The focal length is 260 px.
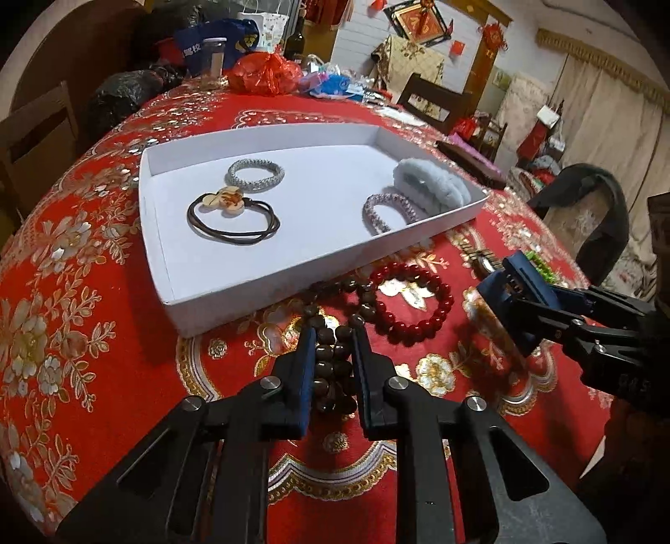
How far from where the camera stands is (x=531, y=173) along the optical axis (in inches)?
90.06

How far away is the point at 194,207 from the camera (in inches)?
7.28

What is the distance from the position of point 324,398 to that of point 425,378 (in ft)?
0.21

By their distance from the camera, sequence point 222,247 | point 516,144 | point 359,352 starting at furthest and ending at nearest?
point 516,144 → point 222,247 → point 359,352

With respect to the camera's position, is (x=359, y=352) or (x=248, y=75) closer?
(x=359, y=352)

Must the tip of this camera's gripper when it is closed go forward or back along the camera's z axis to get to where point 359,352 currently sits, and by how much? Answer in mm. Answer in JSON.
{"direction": "back", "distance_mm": 28}

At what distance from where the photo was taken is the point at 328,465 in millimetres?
95

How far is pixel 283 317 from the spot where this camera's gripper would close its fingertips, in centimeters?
3.2

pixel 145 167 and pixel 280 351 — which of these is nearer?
pixel 280 351

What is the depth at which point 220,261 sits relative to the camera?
15.8 cm

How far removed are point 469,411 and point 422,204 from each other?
224 mm

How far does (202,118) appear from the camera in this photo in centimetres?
36.2

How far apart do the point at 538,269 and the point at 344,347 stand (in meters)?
0.29

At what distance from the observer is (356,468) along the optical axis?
0.313ft

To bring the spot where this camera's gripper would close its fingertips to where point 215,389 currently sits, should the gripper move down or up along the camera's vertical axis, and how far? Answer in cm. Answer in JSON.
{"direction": "down", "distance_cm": 2.2}

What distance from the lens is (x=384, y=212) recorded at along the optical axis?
23.4cm

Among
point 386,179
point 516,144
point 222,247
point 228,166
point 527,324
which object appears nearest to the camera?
point 527,324

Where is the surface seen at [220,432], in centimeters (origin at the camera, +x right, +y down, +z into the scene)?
(-3.5, 5.0, 6.4)

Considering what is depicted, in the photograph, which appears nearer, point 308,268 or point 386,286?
point 308,268

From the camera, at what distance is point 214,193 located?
0.21 metres

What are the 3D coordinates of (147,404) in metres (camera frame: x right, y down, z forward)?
(-0.091, 0.064, 0.091)

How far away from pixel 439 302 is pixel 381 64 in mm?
2947

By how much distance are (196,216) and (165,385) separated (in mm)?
128

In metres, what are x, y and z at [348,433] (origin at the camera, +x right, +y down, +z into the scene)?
(0.008, 0.077, 0.107)

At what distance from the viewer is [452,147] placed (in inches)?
18.35

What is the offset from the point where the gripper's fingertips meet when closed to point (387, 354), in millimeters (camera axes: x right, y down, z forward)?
(33, 12, 11)

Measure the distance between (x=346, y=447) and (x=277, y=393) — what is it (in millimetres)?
57
